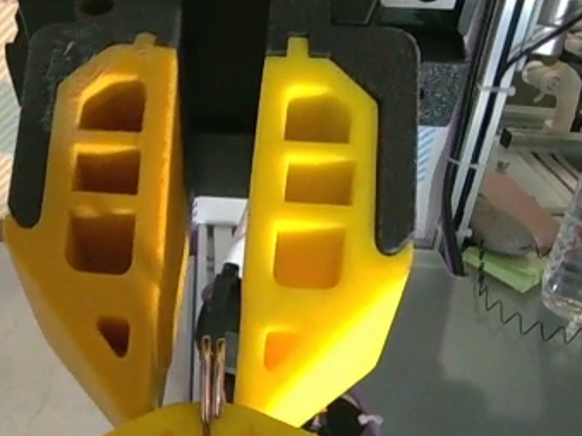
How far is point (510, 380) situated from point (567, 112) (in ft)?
2.391

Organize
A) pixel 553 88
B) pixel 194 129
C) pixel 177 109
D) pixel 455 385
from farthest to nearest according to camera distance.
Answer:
pixel 553 88 → pixel 455 385 → pixel 194 129 → pixel 177 109

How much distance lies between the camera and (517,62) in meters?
0.730

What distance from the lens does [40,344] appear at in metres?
0.597

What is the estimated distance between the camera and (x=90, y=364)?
3.82 inches

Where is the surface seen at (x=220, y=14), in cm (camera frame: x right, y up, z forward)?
(-1.4, 4.1, 13.3)

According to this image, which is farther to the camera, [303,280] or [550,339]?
[550,339]

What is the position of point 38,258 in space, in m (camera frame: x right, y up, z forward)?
(-0.039, -0.006, 0.101)

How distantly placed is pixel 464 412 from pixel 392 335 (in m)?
0.105

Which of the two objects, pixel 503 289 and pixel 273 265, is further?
pixel 503 289

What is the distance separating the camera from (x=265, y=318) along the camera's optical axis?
10.1 centimetres

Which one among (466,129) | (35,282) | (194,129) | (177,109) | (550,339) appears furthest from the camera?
(466,129)

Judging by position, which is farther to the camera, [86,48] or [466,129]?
[466,129]

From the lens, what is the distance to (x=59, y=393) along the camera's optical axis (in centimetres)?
55.0

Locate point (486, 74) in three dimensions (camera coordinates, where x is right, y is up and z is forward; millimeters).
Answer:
(203, 151, 733)

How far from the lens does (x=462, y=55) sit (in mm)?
149

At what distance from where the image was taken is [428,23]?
14.8cm

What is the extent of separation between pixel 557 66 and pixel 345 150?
120.4 centimetres

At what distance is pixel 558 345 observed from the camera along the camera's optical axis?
71.4 cm

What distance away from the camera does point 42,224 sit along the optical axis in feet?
0.338

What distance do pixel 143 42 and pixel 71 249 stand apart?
0.130 feet

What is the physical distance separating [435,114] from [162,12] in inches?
2.67

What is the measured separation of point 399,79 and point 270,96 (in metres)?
0.022
